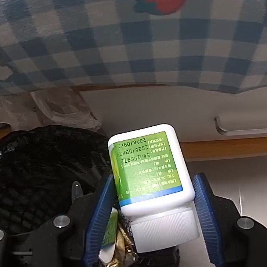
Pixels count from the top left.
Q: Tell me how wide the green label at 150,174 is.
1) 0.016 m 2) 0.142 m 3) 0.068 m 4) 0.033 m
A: 4)
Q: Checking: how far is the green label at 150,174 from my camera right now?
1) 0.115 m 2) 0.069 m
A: 1)
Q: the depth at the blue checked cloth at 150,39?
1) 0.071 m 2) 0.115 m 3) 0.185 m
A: 2)
